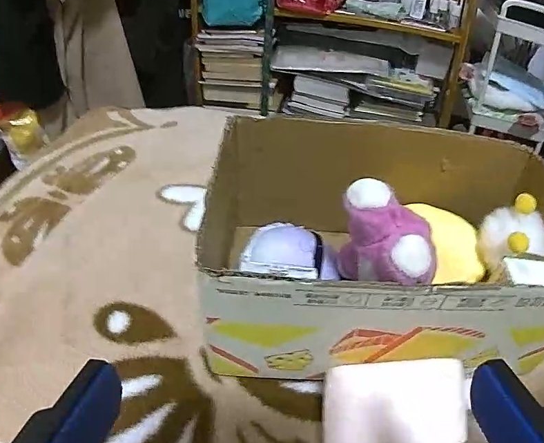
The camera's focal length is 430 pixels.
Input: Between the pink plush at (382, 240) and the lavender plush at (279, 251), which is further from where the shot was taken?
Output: the lavender plush
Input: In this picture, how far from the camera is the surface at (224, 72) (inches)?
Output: 41.5 inches
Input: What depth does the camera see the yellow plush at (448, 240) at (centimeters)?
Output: 29.6 centimeters
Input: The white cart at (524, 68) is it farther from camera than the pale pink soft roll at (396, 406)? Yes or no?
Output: yes
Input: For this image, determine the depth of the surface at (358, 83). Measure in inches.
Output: 41.5 inches
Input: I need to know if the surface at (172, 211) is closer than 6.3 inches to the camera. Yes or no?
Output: no
